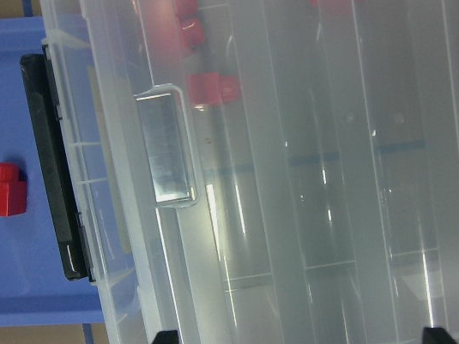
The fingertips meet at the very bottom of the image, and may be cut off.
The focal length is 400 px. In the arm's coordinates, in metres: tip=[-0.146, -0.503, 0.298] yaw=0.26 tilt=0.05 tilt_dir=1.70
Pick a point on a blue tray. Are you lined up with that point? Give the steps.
Blue tray: at (31, 292)
Spot straight below the gripper: (278, 227)
Offset right in the image ~ -0.293 m
Offset up in the image ~ -0.072 m
Image right, in the arm's axes = (cos(yaw), sin(yaw)) = (cos(0.26), sin(0.26)) = (0.966, 0.257)
Image up, in the arm's axes = (-sin(yaw), cos(yaw)) = (-0.257, 0.966)
Move = offset right * image right + offset up * image up = -0.293 * (0.966, 0.257) + (-0.072) * (-0.257, 0.966) = (-0.265, -0.145) m
Goal = tip + move = (-0.146, -0.503) + (-0.265, -0.145) = (-0.411, -0.648) m
Distance to move = sqrt((-0.265)**2 + (-0.145)**2) = 0.302 m
Lined up (within 0.02 m)? 0.302 >= 0.02, so no
